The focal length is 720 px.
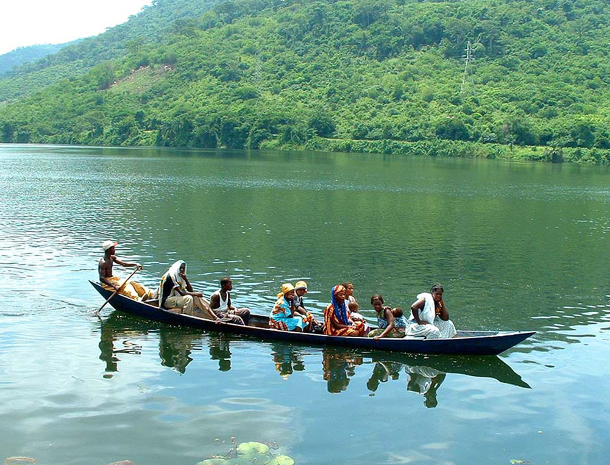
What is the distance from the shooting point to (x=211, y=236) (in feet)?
97.1

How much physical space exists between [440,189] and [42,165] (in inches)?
1555

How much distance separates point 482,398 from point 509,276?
11502 millimetres

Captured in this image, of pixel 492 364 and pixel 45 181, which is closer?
pixel 492 364

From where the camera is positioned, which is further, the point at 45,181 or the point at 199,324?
the point at 45,181

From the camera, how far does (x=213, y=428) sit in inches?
429

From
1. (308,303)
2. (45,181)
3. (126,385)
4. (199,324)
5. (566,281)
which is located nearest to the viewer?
(126,385)

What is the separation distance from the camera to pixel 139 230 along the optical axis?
3073 centimetres

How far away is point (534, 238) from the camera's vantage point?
1244 inches

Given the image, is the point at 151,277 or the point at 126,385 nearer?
the point at 126,385

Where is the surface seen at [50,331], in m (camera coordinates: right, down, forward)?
(-5.68, 2.20, 16.02)

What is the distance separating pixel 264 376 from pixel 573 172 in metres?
69.7

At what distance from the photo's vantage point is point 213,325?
51.8ft

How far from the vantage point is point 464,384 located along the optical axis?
43.8ft

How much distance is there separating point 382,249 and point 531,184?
34754 millimetres

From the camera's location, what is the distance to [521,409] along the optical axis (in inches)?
481

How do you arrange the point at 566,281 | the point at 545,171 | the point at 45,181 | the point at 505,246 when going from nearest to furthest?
the point at 566,281
the point at 505,246
the point at 45,181
the point at 545,171

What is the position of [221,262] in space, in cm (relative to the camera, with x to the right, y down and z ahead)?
(-285, 102, 2453)

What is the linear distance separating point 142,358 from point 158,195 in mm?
30543

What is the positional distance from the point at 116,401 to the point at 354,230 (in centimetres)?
2121

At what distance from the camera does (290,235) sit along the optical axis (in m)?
30.4

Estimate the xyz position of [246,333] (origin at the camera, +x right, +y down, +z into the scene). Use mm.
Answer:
(-1268, 2180, 15570)

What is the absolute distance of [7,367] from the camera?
13.4m
